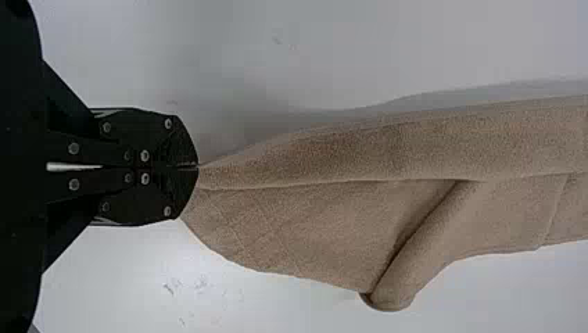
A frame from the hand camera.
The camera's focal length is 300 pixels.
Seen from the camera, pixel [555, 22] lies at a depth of 11 in.
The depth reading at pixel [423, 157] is 11 in.
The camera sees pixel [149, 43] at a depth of 11 in.
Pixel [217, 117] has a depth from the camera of 12 in.
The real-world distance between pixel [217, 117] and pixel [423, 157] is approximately 8 in.
